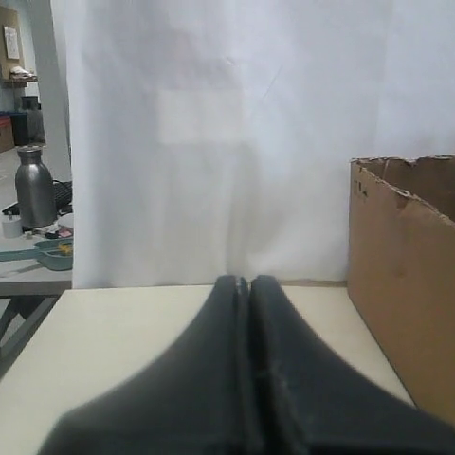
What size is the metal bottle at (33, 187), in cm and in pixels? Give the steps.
Real span: about 18.9 cm
Edges: (29, 148), (39, 227)
Span in pixels = sqrt((39 - 29)^2 + (227 - 148)^2) = 80 px
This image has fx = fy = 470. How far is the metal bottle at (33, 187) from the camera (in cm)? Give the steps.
Distance = focal length * real span / span in pixels = 470 * 18.9 / 80 = 111.0 cm
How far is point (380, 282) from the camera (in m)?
0.55
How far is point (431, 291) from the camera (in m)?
0.42
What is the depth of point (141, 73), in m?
0.66
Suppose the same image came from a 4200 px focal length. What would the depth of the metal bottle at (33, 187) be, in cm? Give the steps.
Distance = focal length * real span / span in pixels = 4200 * 18.9 / 80 = 992.2 cm
